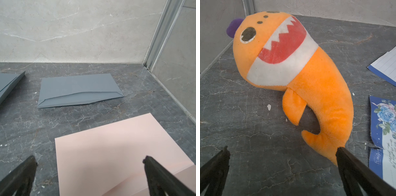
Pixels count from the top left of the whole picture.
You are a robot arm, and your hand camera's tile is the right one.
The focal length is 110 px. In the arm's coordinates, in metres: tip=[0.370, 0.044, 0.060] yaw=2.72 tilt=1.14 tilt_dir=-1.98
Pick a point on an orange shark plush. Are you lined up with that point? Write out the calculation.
Orange shark plush: at (296, 76)
Spot straight below the gripper: (283, 164)
Error right in the picture ≈ 0.017 m
Error up in the picture ≈ 0.082 m
Picture right, in the arm's axes = (cos(yaw), sin(yaw)) = (cos(2.72), sin(2.72)) = (-0.912, 0.409)
Picture up, in the arm's axes = (-sin(yaw), cos(yaw)) = (-0.409, -0.912)
Move = error right × picture right + error up × picture up = 0.017 × (-0.912, 0.409) + 0.082 × (-0.409, -0.912) = (-0.049, -0.068) m
Goal = tip + move = (0.370, 0.044) + (-0.049, -0.068) = (0.321, -0.024) m
Distance to move = √((-0.049)² + (-0.068)²) = 0.084 m
Lined up (within 0.02 m)? 0.084 ≥ 0.02, so no
